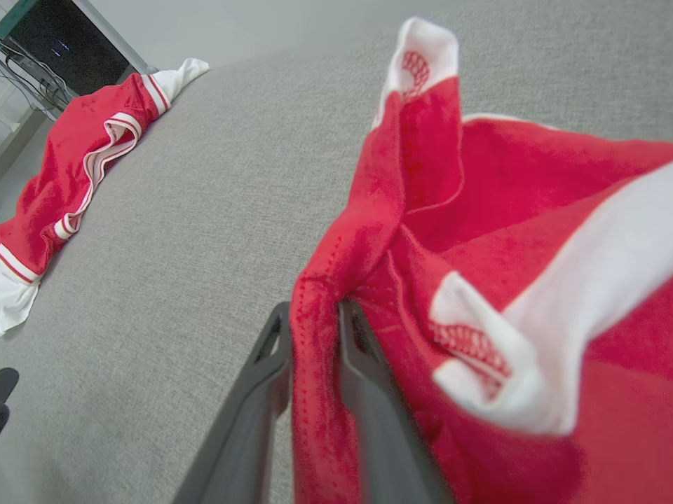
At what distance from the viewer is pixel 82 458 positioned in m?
0.19

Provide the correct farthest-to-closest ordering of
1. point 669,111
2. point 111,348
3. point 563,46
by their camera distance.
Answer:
1. point 111,348
2. point 563,46
3. point 669,111

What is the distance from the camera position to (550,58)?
193 millimetres

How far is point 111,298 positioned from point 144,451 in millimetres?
120

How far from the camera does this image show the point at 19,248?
317 millimetres

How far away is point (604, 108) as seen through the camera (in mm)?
163

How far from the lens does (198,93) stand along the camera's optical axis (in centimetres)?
38.1

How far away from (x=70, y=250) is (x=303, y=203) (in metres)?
0.27

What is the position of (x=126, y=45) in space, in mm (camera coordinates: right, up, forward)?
(-533, 527, 831)

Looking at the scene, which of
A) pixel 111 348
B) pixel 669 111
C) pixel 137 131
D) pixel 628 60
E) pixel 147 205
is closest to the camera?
pixel 669 111

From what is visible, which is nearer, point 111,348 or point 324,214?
point 324,214

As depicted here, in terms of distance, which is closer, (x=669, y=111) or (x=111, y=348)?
(x=669, y=111)

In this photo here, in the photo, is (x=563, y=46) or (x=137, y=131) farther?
(x=137, y=131)

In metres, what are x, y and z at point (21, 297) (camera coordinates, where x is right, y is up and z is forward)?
(-0.310, -0.045, 0.312)

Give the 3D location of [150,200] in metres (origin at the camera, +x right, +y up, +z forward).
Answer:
(-0.162, 0.044, 0.290)

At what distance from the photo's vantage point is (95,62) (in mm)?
1550

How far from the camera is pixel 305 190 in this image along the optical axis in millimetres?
211

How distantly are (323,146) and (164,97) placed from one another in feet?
0.89

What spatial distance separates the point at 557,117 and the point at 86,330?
322mm

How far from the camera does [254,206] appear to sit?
0.731ft

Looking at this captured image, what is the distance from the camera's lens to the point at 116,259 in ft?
0.88

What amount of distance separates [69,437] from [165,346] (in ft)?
0.30

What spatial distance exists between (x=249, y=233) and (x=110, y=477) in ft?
0.51
